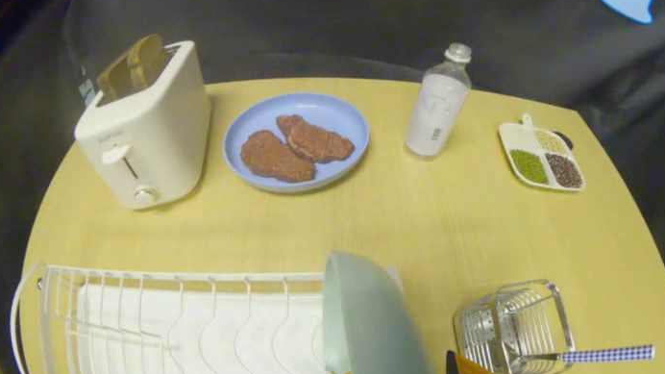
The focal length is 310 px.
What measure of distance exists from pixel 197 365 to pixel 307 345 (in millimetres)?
126

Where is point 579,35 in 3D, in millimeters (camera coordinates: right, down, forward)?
(520, -460, 489)

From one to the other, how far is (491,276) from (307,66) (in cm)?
67.6

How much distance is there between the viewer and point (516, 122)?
53.3 centimetres

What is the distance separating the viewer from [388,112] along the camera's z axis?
0.522 metres

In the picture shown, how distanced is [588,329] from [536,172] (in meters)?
0.295

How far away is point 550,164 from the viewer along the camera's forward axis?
442mm

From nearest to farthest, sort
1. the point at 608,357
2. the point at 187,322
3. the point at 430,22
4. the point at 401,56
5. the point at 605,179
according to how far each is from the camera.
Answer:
the point at 608,357 < the point at 187,322 < the point at 605,179 < the point at 430,22 < the point at 401,56

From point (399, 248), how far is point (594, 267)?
307 millimetres

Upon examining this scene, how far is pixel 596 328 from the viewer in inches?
10.44

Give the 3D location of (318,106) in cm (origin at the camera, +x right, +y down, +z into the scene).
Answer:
(-2.9, -15.1, 50.4)

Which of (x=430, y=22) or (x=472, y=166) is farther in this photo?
(x=430, y=22)

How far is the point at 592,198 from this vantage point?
1.360ft

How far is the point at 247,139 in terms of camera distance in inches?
18.03

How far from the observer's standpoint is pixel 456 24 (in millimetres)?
578

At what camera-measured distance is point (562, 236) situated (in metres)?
0.363

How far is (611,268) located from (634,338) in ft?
0.464

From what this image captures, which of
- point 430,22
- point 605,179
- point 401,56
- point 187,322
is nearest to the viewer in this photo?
point 187,322

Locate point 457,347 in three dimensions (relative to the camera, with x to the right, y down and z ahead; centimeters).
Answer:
(12.3, 19.2, 26.8)

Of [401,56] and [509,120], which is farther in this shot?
[401,56]

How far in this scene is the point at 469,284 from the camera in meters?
0.319

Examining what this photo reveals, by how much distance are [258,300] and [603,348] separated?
45.1 cm

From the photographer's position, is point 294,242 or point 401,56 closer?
point 294,242
